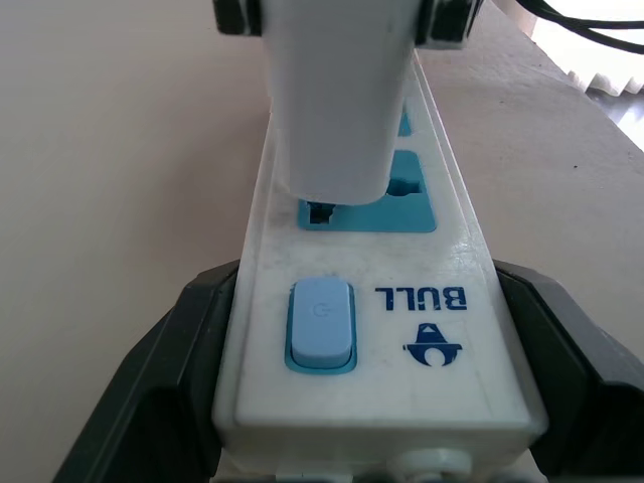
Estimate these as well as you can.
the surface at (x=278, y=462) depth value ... 7.5 centimeters.
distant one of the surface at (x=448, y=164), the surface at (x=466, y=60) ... The surface at (x=466, y=60).
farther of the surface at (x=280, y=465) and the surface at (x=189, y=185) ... The surface at (x=189, y=185).
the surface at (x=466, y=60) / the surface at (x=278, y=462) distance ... 25.2 centimeters.
